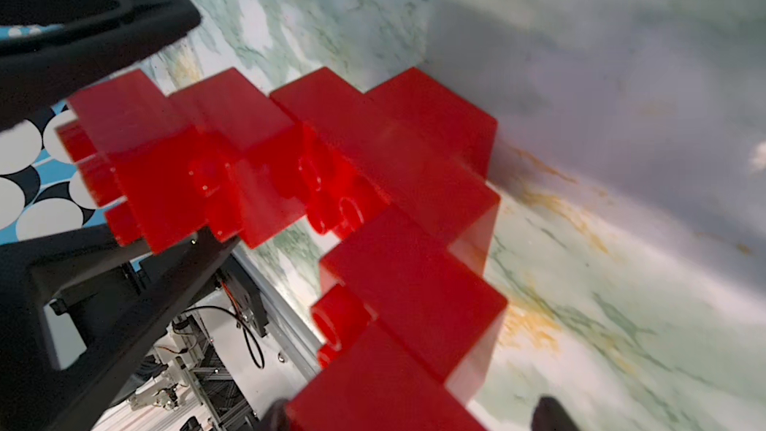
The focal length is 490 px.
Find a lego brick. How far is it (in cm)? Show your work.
Position in the image: (429, 300)
Opposite edges: (320, 268), (499, 327)
Size in the image = √((499 − 320)² + (327 − 268)²) = 188 px
Actual size ≈ 3.3 cm
Distance from the camera = focal length × actual size ÷ size in the image = 490 × 3.3 ÷ 188 = 8.6 cm
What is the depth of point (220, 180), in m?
0.117
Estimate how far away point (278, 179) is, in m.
0.117
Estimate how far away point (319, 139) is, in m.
0.111
